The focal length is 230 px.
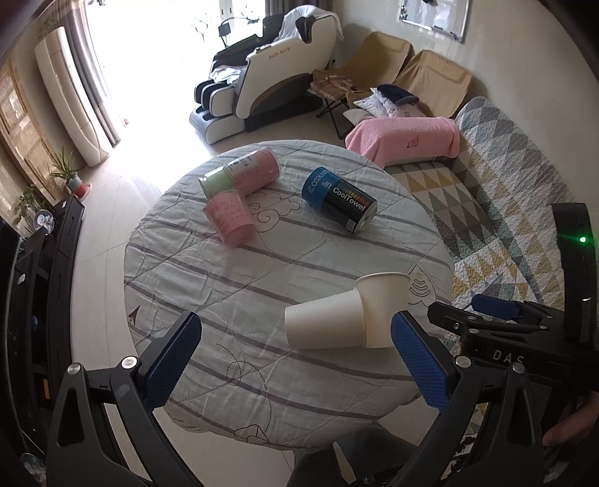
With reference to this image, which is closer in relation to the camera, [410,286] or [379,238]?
[410,286]

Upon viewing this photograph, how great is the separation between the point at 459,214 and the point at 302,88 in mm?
1569

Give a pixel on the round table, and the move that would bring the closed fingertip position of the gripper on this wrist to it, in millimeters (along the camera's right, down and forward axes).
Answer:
[210,270], offset (-127, 1, 204)

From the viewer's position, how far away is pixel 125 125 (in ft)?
6.819

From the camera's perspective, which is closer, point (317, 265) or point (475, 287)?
point (317, 265)

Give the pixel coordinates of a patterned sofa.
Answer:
(498,194)

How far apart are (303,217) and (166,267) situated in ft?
0.801

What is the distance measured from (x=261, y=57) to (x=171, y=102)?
177.2 cm

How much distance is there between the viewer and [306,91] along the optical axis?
1.728 m

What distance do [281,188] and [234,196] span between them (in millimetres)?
105

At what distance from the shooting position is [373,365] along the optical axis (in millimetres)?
261

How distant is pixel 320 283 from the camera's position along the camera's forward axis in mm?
324

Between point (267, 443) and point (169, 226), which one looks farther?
point (169, 226)

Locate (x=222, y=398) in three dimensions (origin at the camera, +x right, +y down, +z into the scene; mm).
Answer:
(-92, 195, 239)

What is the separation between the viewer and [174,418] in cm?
22.0

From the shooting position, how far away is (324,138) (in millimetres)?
1684

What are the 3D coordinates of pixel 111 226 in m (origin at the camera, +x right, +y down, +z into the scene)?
(-1.323, -0.148, 1.280)

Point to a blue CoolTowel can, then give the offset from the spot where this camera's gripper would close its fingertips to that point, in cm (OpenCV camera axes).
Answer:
(338, 200), offset (6.6, -10.4, 20.5)

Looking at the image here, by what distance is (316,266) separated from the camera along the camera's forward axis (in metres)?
0.337

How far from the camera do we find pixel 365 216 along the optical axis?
324 mm
